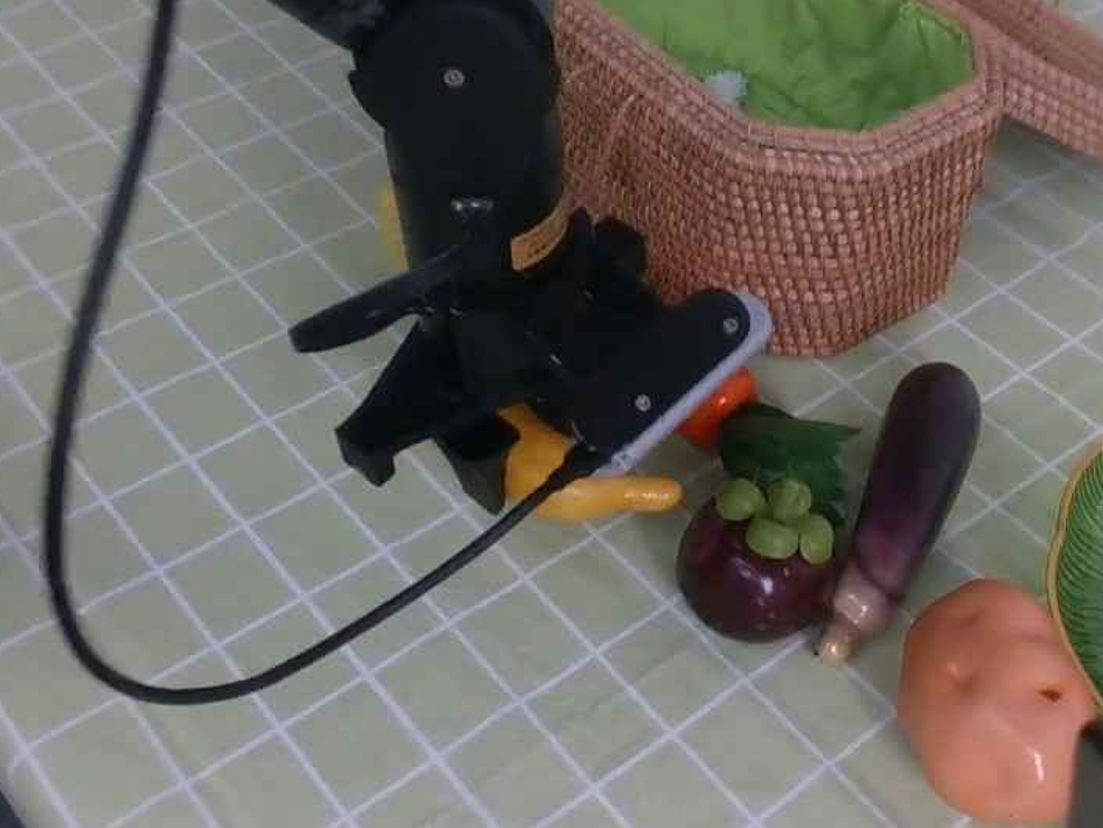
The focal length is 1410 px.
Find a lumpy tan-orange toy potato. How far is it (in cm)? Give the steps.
Location: (997, 707)
Edges: (918, 756), (1076, 665)
Size in the image = √((1076 − 918)² + (756 − 665)²) = 182 px
True size ≈ 6.6 cm
Distance = focal length × true size / size in the image = 1410 × 6.6 / 182 = 51.1 cm
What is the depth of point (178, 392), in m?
0.662
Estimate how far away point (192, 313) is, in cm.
69.7
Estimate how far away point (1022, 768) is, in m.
0.498
